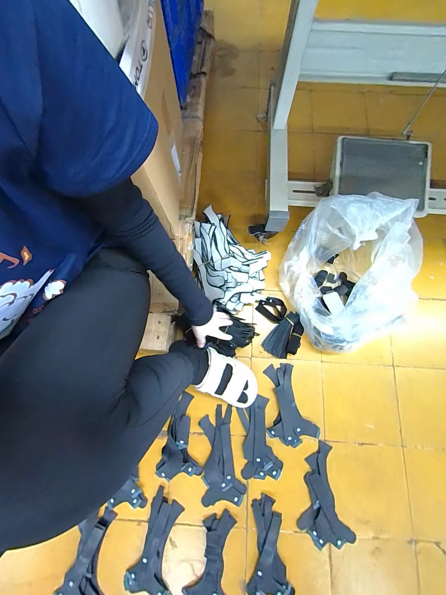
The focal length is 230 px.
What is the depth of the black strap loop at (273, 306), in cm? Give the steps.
Opposite edges: (260, 299), (283, 318)
Real size ≈ 8.9 cm
Size in pixels = √((283 - 260)² + (318 - 299)²) = 30 px
Distance = focal length · real size / size in pixels = 230 · 8.9 / 30 = 68.2 cm
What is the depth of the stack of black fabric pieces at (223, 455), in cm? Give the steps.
Opposite edges: (220, 404), (223, 501)
Real size ≈ 25.0 cm
Size in pixels = √((223 - 220)² + (501 - 404)²) = 97 px
Distance = focal length · real size / size in pixels = 230 · 25.0 / 97 = 59.3 cm
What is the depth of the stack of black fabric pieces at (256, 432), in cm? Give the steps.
Opposite edges: (258, 395), (263, 479)
Real size ≈ 22.0 cm
Size in pixels = √((263 - 258)² + (479 - 395)²) = 84 px
Distance = focal length · real size / size in pixels = 230 · 22.0 / 84 = 60.2 cm
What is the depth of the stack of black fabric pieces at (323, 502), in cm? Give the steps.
Opposite edges: (319, 440), (348, 543)
Real size ≈ 26.5 cm
Size in pixels = √((348 - 319)² + (543 - 440)²) = 107 px
Distance = focal length · real size / size in pixels = 230 · 26.5 / 107 = 57.0 cm
